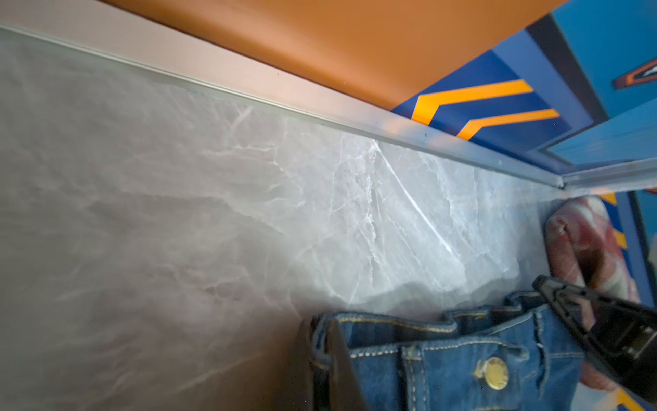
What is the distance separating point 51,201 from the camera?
0.209ft

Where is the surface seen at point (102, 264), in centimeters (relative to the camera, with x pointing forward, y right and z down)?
(6.8, -6.4, 1.7)

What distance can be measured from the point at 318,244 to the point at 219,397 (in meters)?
0.06

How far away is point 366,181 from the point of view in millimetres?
134

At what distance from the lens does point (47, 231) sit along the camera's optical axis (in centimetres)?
6.3

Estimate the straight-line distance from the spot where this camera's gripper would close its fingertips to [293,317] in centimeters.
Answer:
1.2

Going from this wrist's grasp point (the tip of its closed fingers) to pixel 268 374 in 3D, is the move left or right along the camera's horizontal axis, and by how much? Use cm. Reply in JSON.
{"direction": "left", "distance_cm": 1.9}

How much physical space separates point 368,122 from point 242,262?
0.407 feet

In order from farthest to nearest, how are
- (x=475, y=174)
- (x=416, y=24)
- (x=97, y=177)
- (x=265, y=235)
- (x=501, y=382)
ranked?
1. (x=475, y=174)
2. (x=501, y=382)
3. (x=416, y=24)
4. (x=265, y=235)
5. (x=97, y=177)

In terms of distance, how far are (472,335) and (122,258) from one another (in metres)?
0.19

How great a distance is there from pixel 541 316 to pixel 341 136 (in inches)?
9.02

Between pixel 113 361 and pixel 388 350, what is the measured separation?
0.10 metres

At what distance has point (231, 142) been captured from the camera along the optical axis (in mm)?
94

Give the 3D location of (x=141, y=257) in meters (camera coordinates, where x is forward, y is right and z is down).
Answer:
(0.073, -0.056, 0.017)

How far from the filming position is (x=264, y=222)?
3.81 inches

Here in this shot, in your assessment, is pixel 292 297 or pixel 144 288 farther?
pixel 292 297

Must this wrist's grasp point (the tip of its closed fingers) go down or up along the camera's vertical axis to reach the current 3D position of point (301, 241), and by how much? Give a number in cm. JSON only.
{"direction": "up", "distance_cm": 3.4}

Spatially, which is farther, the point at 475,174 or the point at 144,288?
the point at 475,174

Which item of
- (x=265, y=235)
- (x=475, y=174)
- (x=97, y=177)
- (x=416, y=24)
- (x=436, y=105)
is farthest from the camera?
(x=475, y=174)

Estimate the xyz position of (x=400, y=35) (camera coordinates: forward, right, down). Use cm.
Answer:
(12.3, 4.3, -8.3)

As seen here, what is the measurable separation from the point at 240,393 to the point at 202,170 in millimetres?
77

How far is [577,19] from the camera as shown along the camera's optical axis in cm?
12.0

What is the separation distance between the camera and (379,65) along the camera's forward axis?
144 mm

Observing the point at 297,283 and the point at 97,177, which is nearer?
the point at 97,177

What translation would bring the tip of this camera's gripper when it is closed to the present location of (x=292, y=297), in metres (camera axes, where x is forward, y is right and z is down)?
(0.005, -0.011, -0.012)

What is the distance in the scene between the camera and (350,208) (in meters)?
0.12

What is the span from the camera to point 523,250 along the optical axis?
0.864 ft
